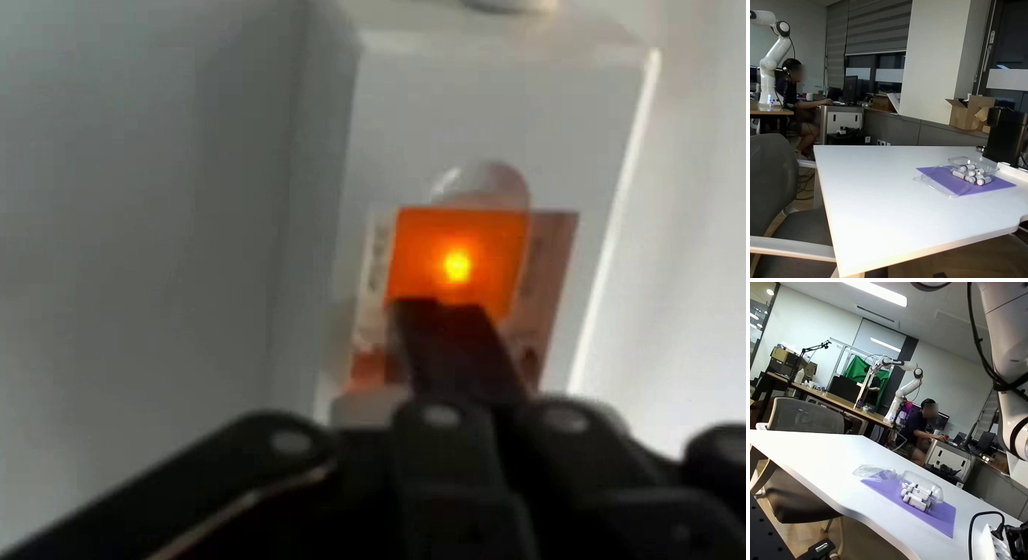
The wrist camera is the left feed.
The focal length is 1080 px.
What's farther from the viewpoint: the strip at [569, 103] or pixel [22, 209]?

pixel [22, 209]

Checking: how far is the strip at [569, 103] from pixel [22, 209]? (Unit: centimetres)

10.1 cm

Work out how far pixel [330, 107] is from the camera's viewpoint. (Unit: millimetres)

164 mm

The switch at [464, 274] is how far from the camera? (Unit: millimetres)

176 mm

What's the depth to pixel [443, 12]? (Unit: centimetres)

16.8 cm

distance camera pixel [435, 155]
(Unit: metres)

0.164 m

